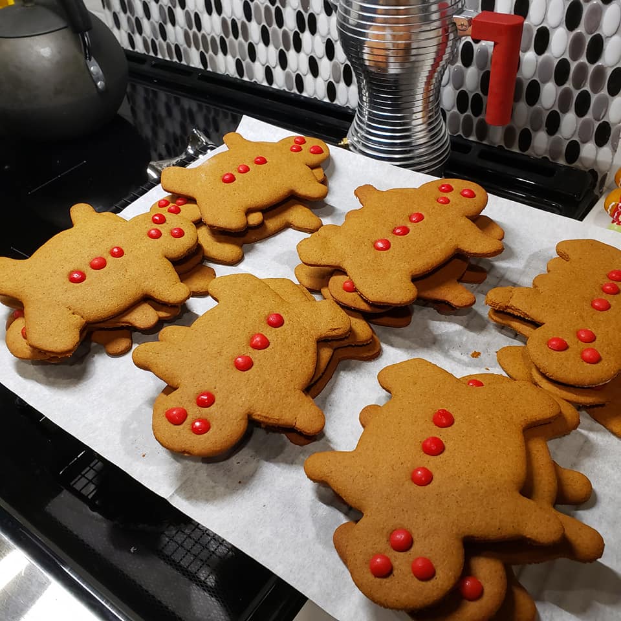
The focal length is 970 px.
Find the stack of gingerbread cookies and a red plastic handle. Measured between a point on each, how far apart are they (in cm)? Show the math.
Stack of gingerbread cookies: pixel (402, 249), depth ≈ 63.0 cm
Red plastic handle: pixel (500, 60), depth ≈ 66.1 cm
Gap in the image plane ≈ 14.8 cm
Depth gap = 66.1 - 63.0 = 3.1 cm
Distance = sqrt(gap in the image plane^2 + depth gap^2) = sqrt(14.8^2 + 3.1^2) = 15.1 cm
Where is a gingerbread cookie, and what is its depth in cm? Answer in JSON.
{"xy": [251, 178], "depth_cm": 69.8}
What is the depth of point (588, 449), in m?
0.559
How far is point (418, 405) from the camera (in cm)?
55.1
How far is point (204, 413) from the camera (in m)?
0.559
